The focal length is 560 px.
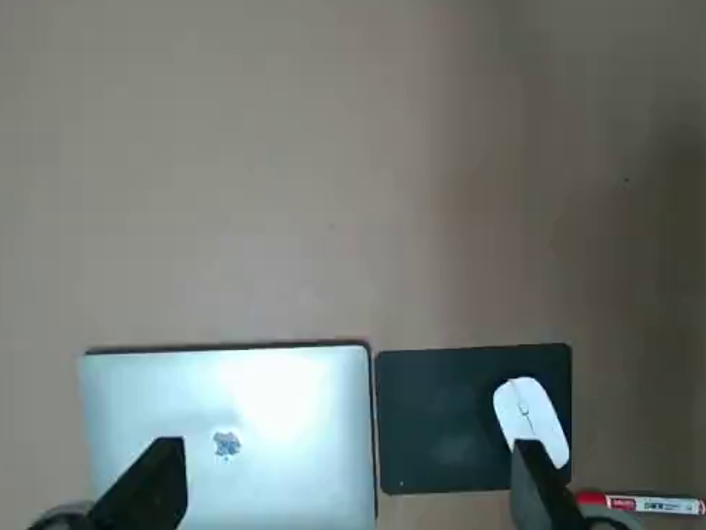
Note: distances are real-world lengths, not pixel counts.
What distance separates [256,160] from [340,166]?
85 millimetres

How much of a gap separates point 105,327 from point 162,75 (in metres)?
0.268

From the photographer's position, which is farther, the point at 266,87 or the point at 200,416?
the point at 200,416

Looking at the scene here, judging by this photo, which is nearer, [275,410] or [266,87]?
[266,87]

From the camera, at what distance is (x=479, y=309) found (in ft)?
1.880

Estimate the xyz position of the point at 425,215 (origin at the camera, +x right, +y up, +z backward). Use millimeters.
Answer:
(74, 51, -563)

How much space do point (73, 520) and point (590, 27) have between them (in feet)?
1.915

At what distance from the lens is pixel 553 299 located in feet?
1.861

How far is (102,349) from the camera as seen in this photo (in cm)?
60.0

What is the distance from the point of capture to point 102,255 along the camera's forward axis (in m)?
0.586

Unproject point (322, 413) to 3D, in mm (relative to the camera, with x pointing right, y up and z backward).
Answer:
(-32, -157, -589)

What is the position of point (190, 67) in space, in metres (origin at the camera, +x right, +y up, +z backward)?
(-0.160, 0.195, -0.556)

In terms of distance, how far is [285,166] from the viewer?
22.20 inches

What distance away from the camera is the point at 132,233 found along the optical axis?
58.2 centimetres

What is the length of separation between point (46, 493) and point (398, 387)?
16.06 inches

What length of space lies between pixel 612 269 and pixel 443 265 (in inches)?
6.90

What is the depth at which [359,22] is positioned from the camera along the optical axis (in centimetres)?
54.1

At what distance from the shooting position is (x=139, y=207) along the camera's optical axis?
1.895ft

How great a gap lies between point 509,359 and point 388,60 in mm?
329

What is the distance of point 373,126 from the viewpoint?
55.4 centimetres
